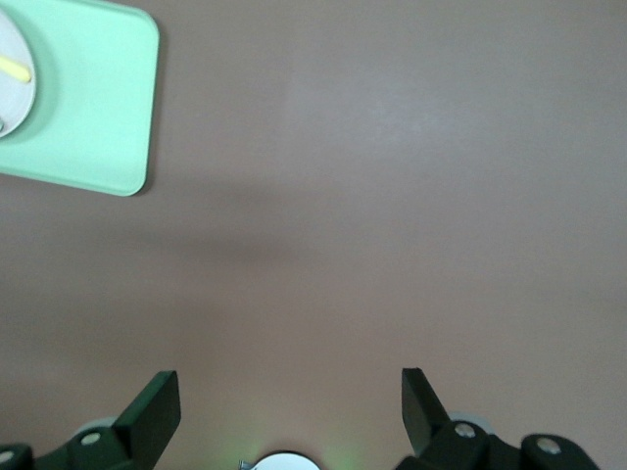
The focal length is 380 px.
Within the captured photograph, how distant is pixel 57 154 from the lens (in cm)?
57.8

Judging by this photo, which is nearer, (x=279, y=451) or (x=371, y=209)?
(x=371, y=209)

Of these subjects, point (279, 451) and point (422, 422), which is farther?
point (279, 451)

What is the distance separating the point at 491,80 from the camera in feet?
1.802

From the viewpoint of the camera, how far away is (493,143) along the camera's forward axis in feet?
1.869

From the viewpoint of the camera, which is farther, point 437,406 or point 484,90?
point 484,90

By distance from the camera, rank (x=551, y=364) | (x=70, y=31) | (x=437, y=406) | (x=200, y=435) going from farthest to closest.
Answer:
(x=200, y=435) → (x=551, y=364) → (x=70, y=31) → (x=437, y=406)

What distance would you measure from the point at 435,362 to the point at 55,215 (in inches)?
26.64

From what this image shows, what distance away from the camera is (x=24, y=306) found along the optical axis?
0.640m

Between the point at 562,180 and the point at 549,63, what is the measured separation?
0.573ft

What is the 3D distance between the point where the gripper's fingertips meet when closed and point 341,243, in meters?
0.450

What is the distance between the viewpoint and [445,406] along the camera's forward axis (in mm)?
674

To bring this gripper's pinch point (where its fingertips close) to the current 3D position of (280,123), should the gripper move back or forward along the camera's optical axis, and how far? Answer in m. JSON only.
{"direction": "forward", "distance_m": 0.404}

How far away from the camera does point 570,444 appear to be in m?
0.094

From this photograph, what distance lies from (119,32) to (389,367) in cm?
67.3

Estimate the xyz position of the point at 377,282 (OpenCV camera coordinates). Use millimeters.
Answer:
(101, 75, 623)

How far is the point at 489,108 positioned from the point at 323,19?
0.899ft

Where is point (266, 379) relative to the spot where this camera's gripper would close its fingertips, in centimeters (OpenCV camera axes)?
(-7.5, 19.2, 50.2)

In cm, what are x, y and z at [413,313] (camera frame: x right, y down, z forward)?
(16.4, 12.9, 63.4)

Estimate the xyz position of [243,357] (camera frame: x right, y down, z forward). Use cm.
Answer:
(-12.6, 21.1, 65.7)

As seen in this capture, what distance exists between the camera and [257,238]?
1.995 feet

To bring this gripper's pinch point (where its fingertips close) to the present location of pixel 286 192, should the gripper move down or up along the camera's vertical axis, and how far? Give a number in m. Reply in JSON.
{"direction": "up", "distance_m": 0.128}

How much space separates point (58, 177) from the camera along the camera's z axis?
1.924 ft

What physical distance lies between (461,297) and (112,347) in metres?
0.605

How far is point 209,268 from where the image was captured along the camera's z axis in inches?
24.44

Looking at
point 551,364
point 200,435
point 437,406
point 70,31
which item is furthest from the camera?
point 200,435

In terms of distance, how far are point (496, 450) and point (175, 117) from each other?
1.915 ft
